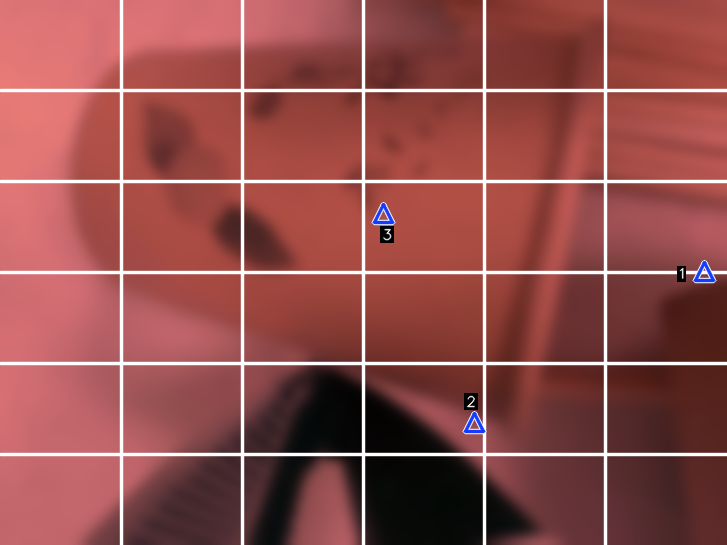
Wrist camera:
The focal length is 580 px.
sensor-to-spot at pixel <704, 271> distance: 0.134m.
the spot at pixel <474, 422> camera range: 0.134m.
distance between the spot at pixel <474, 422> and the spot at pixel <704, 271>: 0.062m.
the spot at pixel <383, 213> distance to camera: 0.086m.
